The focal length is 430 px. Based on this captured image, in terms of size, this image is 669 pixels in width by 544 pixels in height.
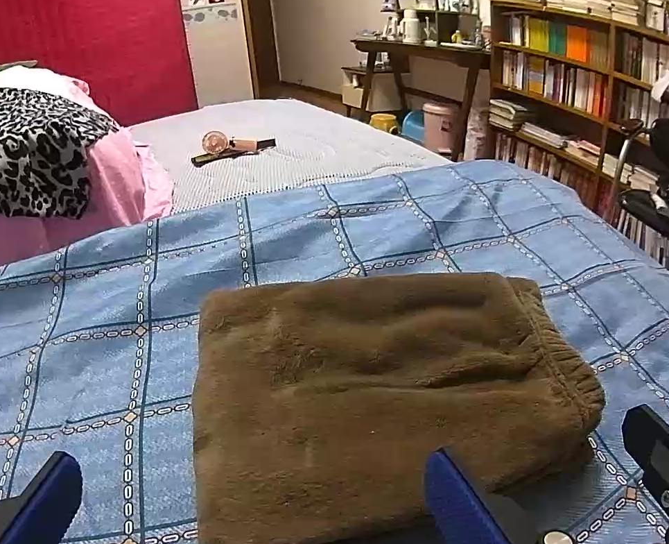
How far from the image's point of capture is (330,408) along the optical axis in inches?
10.70

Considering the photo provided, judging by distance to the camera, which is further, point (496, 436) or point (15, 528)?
point (496, 436)

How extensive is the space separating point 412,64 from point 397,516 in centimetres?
352.6

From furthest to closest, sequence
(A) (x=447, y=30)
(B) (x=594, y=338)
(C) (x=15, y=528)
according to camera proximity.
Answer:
(A) (x=447, y=30) > (B) (x=594, y=338) > (C) (x=15, y=528)

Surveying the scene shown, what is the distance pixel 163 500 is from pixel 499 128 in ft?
8.381

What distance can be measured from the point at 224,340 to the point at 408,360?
0.464 ft

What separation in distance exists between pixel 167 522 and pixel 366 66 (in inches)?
134.87

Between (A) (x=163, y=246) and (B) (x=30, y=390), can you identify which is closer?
(B) (x=30, y=390)

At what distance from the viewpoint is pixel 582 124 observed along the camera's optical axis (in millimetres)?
1913

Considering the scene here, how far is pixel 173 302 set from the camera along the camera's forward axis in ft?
1.492

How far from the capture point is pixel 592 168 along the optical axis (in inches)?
71.43

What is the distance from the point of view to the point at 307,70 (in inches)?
190.17

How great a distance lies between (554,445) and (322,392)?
0.553 ft

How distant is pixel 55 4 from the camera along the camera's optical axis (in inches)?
85.39

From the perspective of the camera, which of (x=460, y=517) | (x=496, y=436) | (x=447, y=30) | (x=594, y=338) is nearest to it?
(x=460, y=517)

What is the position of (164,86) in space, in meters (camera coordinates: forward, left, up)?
(2.831, 1.197, 1.443)

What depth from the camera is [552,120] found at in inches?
82.87

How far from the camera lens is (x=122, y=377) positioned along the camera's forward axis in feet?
1.224

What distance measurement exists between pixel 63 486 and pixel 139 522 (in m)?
0.218

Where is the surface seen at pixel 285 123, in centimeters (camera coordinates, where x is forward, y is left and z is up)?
(189.8, 20.5, 69.4)

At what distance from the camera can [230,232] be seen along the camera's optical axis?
22.05 inches

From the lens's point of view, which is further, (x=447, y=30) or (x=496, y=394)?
(x=447, y=30)

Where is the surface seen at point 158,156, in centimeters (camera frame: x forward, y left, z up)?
(158.2, 68.6, 48.6)
